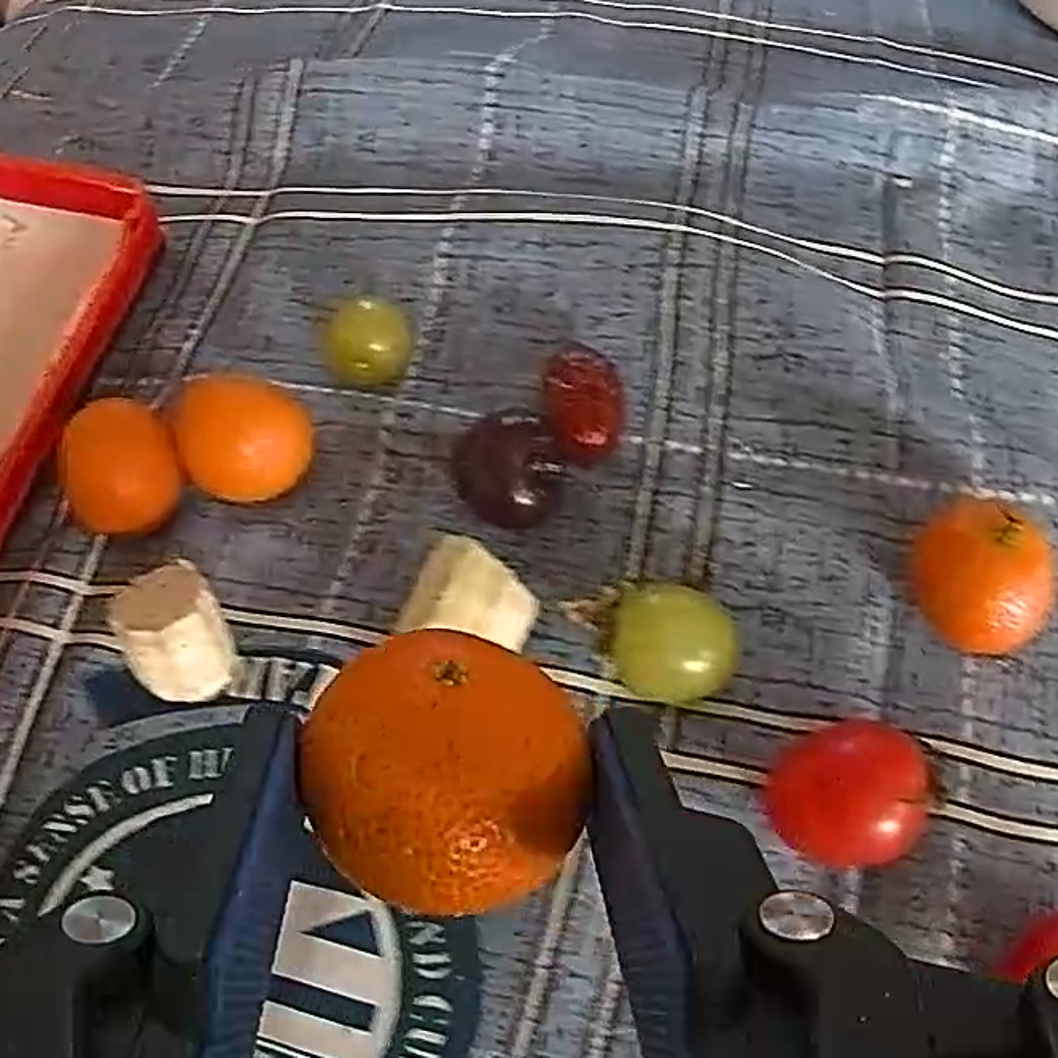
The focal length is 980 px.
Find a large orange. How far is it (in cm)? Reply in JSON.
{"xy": [446, 774], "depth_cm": 10.4}
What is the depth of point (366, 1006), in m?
0.185
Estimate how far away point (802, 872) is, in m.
0.187
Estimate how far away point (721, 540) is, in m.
0.231
